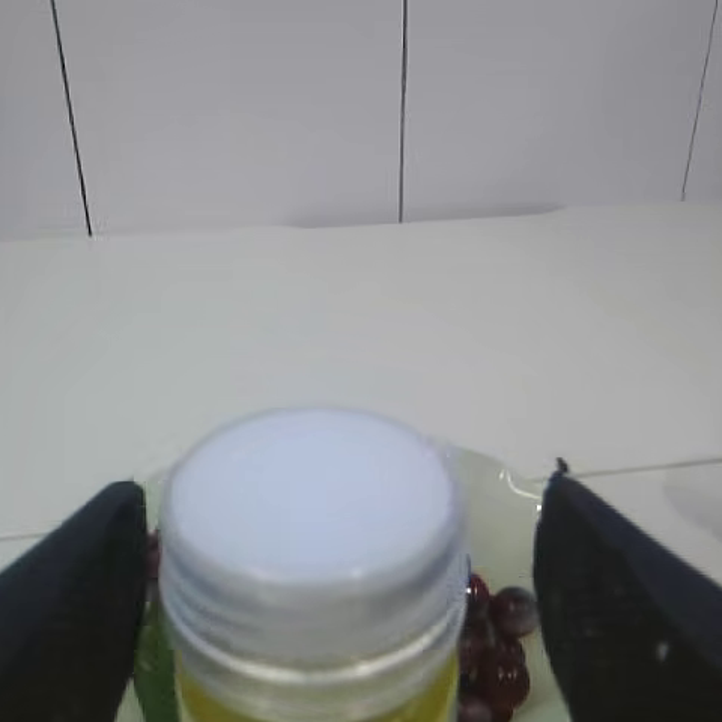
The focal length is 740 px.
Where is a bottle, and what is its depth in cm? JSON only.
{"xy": [315, 563], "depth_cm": 8.5}
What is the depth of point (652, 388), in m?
0.540
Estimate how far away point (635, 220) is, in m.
0.950
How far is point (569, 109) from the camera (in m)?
0.955
